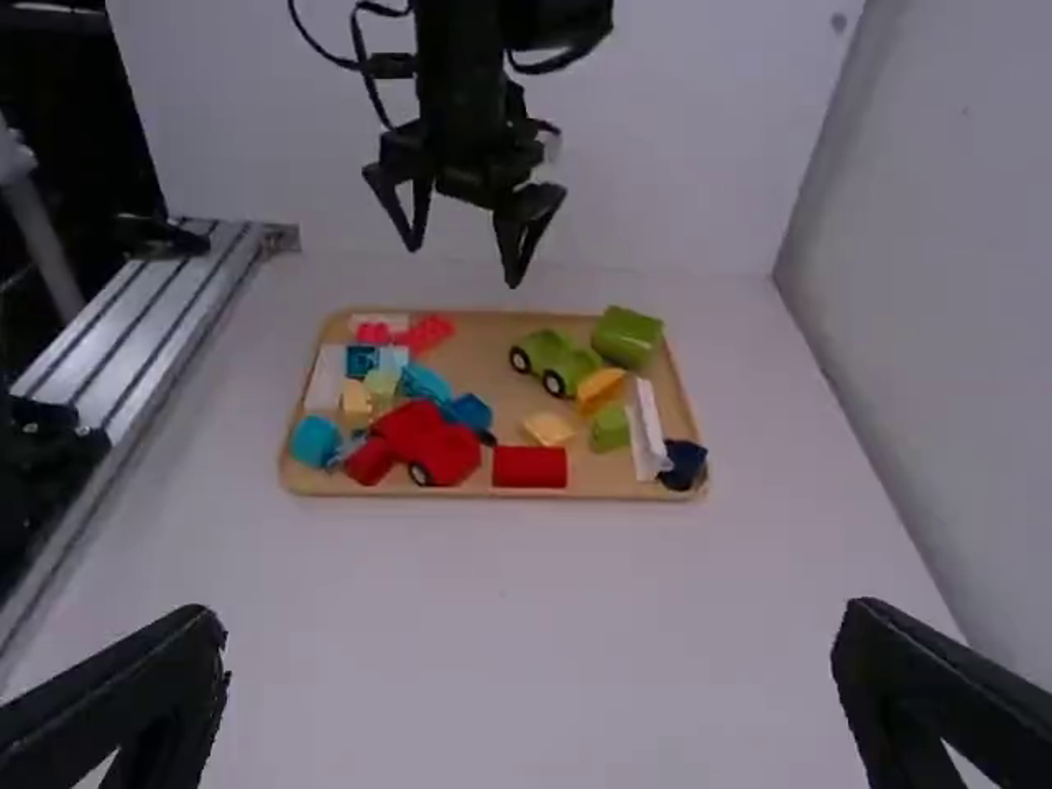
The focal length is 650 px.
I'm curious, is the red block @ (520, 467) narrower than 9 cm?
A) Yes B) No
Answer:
A
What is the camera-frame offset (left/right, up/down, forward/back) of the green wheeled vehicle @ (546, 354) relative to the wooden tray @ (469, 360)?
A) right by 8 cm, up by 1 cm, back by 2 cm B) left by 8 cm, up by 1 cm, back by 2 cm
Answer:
A
